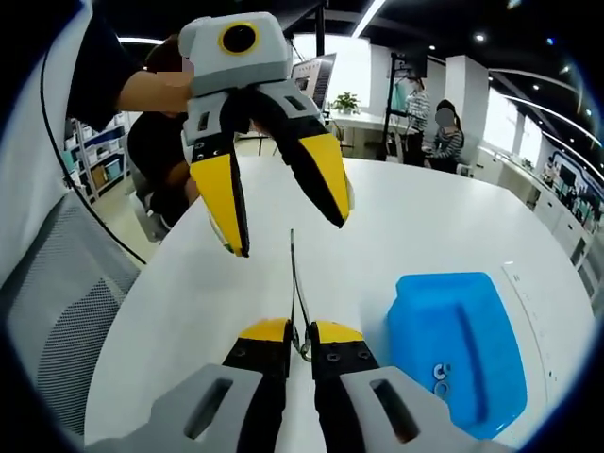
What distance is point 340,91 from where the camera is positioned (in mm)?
3210

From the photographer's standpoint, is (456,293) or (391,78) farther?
(391,78)

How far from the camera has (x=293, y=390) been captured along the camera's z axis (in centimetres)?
12.1

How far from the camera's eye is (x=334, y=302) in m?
0.192

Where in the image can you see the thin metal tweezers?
[293,274]

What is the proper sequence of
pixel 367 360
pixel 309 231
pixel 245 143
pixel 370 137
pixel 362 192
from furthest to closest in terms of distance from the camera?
1. pixel 245 143
2. pixel 370 137
3. pixel 362 192
4. pixel 309 231
5. pixel 367 360

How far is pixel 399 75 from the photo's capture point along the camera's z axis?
116.7cm

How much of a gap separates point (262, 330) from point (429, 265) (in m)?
0.234

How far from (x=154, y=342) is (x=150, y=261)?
131mm

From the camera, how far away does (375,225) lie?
0.298m

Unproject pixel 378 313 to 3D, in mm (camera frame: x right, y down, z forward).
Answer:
(76, 84, 178)

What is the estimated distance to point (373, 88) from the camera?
3080mm

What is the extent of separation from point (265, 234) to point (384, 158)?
2136 mm

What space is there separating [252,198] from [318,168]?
0.293 m

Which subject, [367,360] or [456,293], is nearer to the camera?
[367,360]

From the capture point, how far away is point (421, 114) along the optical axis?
1.496m

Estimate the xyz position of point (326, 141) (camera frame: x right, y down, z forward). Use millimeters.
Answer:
(12, -48, 99)

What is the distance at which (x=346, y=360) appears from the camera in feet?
0.218
